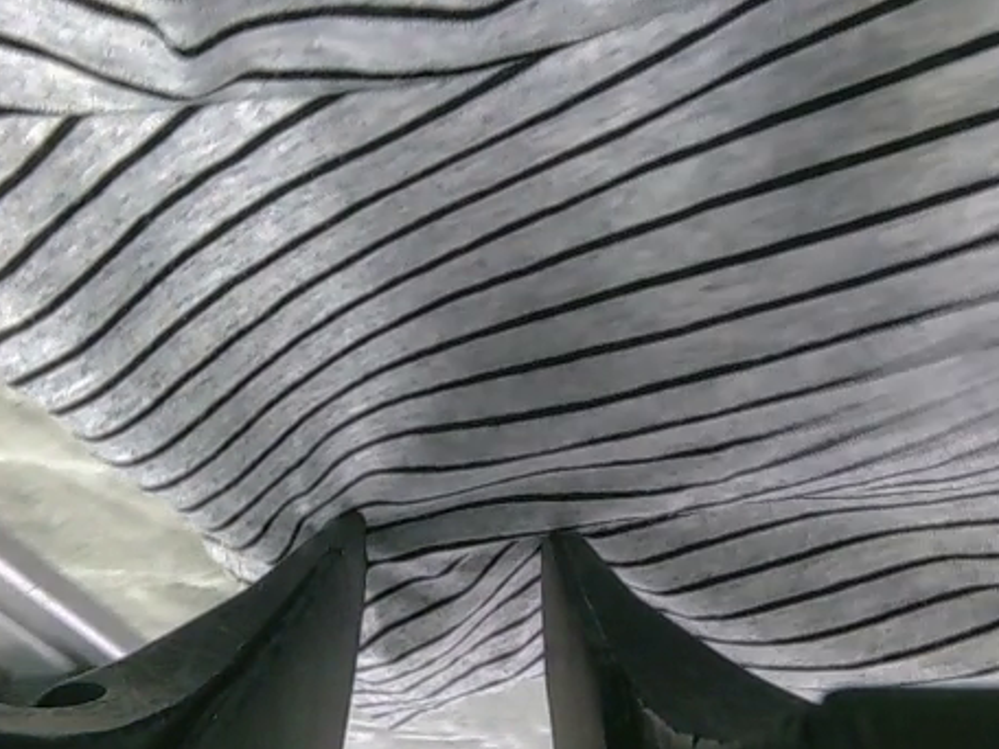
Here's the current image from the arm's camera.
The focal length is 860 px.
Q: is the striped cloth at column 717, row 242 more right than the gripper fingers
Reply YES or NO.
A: YES.
